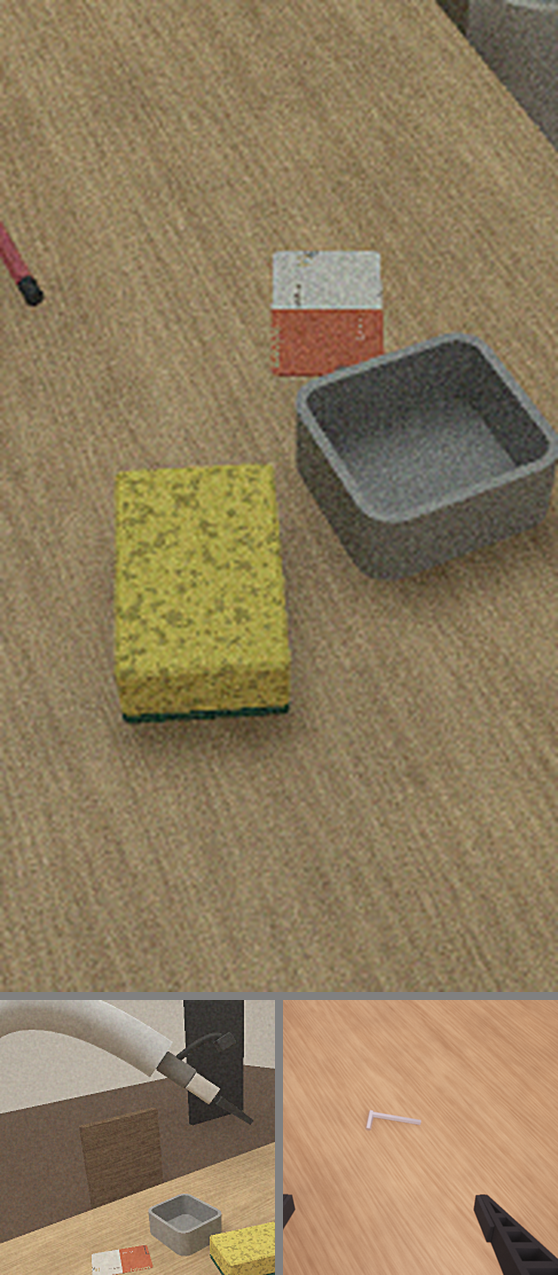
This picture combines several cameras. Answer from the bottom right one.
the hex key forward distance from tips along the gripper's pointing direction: 17.9 cm
